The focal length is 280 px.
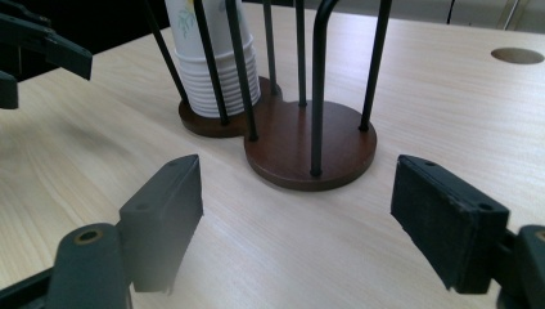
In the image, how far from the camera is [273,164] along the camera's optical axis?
0.209 meters

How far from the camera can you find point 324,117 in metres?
0.246

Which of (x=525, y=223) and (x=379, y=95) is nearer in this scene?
(x=525, y=223)

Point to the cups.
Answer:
(196, 77)

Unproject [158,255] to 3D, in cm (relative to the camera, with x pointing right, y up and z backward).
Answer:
(-2.8, -2.5, -6.9)

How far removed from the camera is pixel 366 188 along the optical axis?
19.6 cm

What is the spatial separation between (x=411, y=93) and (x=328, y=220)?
181 mm

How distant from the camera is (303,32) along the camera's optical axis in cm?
22.5

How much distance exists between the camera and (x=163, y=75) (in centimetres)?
37.7

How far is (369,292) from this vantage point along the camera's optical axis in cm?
14.4

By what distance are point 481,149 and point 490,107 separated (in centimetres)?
6.6

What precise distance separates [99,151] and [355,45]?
13.44 inches

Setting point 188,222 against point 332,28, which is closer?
point 188,222

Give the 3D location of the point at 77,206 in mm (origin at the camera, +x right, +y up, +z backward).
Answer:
(-147, -40, -211)

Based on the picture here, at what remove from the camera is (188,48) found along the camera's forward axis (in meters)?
0.225

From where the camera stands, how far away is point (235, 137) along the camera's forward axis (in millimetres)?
256

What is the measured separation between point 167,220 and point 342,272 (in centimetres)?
11.5

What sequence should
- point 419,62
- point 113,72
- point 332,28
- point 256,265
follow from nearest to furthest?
point 256,265
point 419,62
point 113,72
point 332,28
